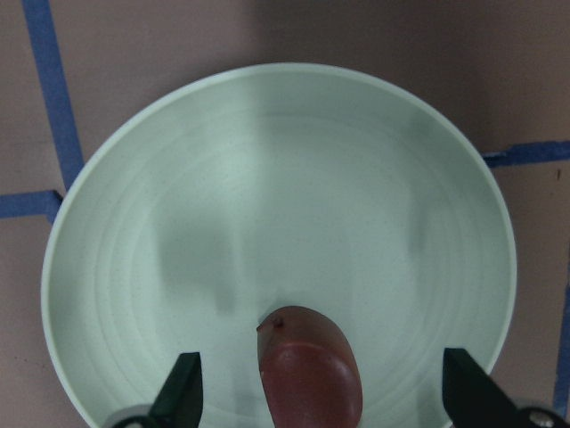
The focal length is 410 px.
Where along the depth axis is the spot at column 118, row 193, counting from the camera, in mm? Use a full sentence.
The spot at column 118, row 193 lies at roughly 164 mm from the camera.

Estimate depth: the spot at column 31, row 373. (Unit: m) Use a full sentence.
The distance between the lens and the spot at column 31, row 373 is 0.194 m.

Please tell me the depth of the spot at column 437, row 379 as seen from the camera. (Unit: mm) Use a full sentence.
The z-distance from the camera to the spot at column 437, row 379 is 204 mm.

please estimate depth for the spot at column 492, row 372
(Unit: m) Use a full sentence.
The estimated depth of the spot at column 492, row 372 from the camera is 0.227 m.

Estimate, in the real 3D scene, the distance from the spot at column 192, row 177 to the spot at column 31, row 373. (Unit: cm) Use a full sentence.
The distance of the spot at column 192, row 177 from the spot at column 31, row 373 is about 12.2 cm.

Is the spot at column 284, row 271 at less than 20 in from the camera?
yes

